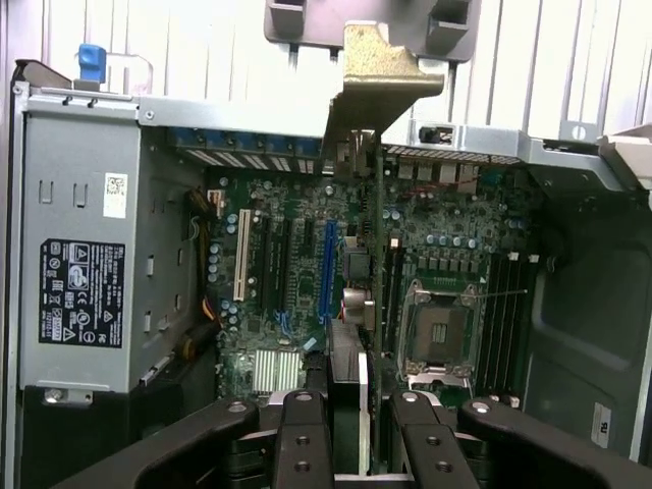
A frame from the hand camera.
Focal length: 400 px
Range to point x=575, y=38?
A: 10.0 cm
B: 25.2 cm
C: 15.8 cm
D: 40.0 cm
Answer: D
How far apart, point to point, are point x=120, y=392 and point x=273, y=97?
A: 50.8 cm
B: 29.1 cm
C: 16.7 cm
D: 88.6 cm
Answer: B
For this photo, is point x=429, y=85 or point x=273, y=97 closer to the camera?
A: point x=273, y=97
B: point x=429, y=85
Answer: B
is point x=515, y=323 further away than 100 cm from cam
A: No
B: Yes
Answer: A
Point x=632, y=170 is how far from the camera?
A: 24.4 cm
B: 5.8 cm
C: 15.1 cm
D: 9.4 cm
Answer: A
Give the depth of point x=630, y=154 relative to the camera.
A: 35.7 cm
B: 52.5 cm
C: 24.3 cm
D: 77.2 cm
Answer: C
